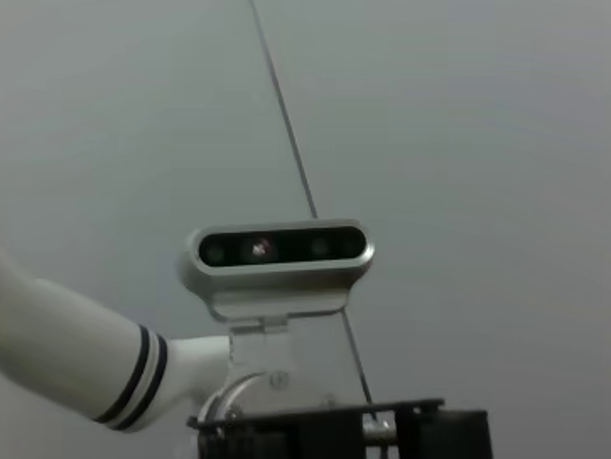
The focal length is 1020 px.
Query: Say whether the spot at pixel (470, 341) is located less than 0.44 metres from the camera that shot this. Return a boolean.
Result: false
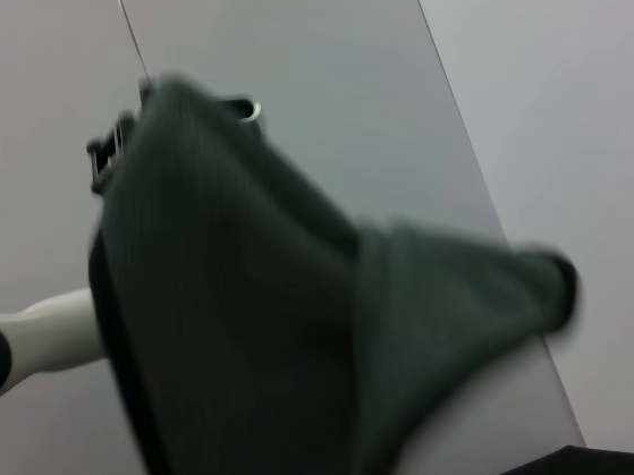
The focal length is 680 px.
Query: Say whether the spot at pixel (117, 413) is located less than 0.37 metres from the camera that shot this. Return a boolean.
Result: false
